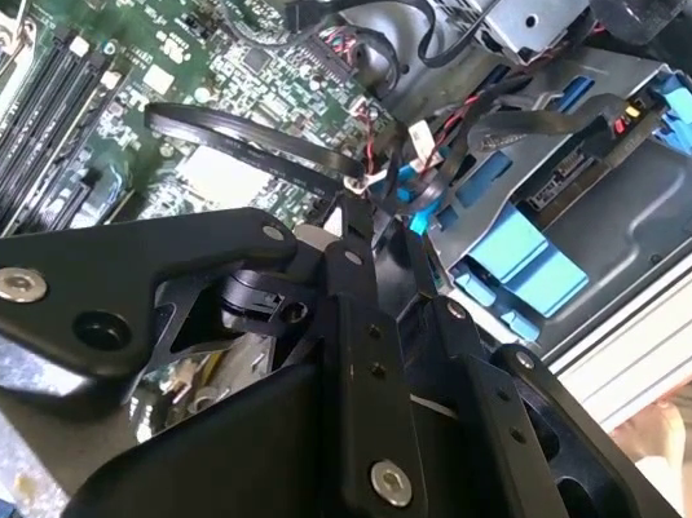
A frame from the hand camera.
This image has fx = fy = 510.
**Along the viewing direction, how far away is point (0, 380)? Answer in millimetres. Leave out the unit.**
64

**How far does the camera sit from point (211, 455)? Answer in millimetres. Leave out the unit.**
65

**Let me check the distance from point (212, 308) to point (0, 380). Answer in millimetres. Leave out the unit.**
42

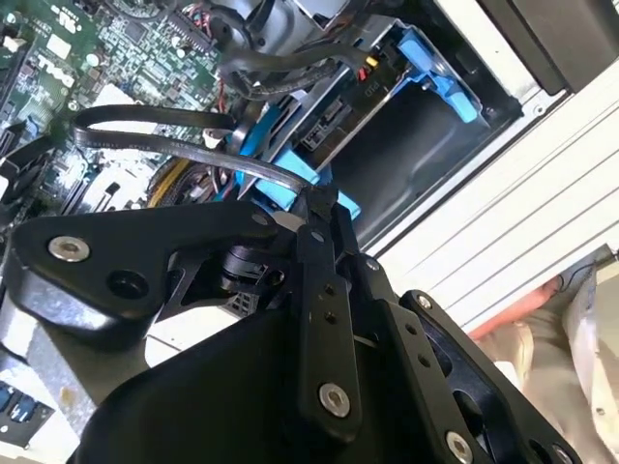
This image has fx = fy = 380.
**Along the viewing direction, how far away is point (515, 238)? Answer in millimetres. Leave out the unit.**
404

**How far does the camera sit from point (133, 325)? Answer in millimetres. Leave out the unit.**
65

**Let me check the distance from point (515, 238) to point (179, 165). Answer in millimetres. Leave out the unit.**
344

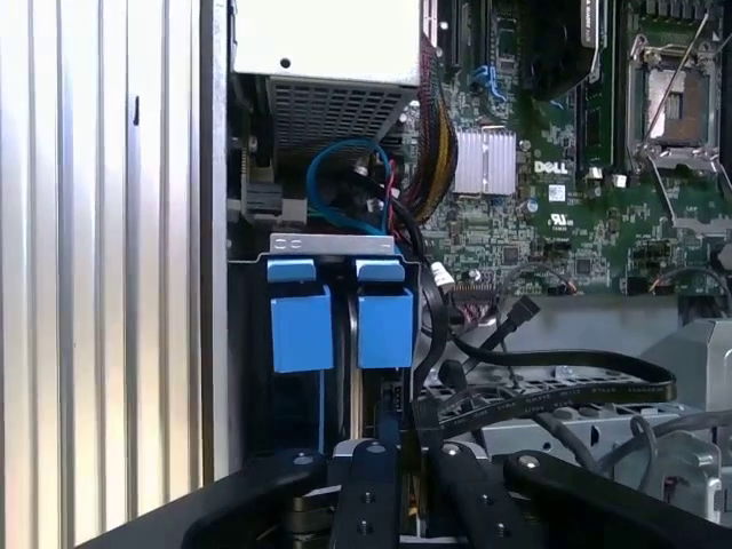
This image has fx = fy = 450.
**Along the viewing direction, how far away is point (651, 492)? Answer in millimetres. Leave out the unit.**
219

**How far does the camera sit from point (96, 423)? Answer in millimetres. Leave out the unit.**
292

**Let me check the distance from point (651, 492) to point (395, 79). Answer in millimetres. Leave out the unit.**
226

